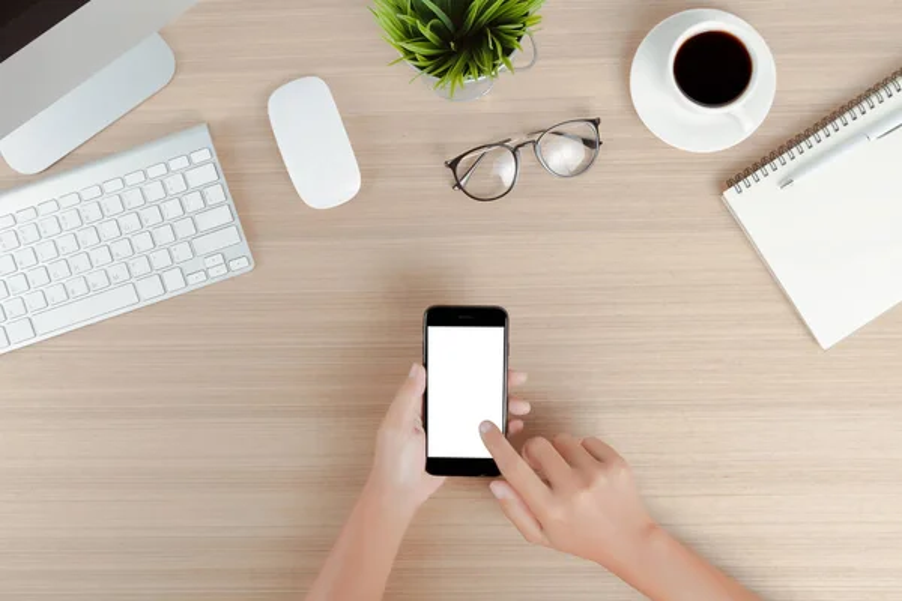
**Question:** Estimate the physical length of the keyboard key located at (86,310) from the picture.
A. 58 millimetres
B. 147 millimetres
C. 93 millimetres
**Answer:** C

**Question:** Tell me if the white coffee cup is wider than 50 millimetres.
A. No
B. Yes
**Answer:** B

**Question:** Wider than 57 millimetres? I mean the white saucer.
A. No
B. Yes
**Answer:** B

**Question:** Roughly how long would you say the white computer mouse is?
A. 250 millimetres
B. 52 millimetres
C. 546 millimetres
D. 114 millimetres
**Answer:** D

